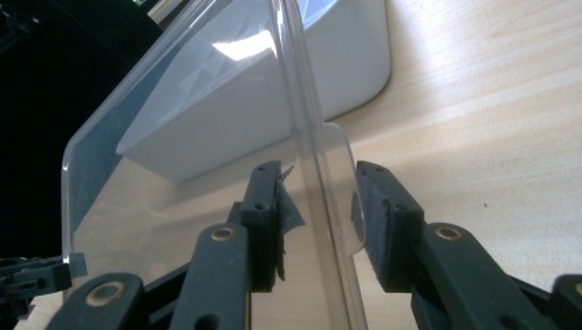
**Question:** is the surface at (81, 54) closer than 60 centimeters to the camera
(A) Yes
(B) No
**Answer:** B

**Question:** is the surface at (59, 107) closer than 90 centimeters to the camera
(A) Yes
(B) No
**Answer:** B

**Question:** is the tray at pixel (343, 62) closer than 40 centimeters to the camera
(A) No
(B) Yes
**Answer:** B

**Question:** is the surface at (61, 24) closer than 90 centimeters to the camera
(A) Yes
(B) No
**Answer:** B

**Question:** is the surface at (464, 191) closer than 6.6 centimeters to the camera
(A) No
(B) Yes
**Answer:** A

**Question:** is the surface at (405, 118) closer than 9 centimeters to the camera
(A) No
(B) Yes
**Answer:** A

